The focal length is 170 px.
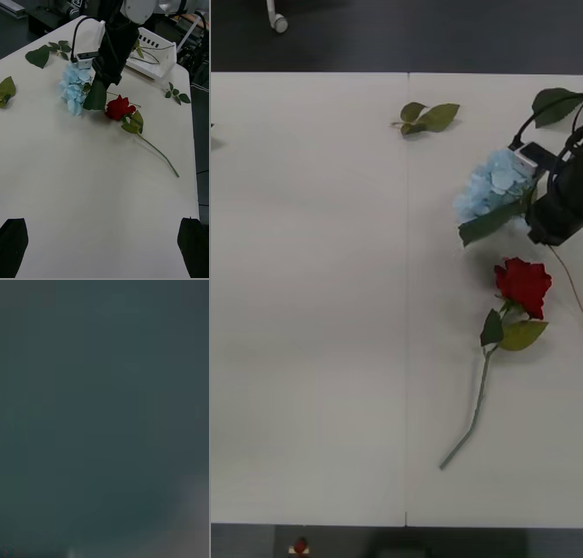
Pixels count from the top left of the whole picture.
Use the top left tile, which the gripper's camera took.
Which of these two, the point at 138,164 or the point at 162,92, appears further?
the point at 162,92

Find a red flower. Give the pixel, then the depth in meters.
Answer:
(118, 107), 0.510 meters

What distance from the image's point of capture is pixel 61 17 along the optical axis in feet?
7.01

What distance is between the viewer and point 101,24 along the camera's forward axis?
0.71 m

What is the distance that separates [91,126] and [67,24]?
0.65 m

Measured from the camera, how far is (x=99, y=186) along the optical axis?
1.317 ft

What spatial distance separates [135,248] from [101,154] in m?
0.23

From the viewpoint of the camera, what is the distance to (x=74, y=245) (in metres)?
0.32

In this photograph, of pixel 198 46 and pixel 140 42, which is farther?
pixel 198 46

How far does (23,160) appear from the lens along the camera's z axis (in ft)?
1.24

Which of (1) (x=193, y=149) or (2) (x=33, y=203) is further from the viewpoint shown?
(1) (x=193, y=149)

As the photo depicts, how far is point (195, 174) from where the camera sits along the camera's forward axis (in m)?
0.52

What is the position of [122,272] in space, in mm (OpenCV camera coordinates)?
(36, 252, 317)

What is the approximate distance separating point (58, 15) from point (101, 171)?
2472 mm

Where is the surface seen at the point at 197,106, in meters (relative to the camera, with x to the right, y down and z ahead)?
(1.350, -0.474, 2.429)

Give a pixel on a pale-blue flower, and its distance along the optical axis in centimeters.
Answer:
[74,87], 45.5 centimeters

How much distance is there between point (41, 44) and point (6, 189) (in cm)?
57.9

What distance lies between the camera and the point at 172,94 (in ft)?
2.58

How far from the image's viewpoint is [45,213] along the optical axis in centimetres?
33.2
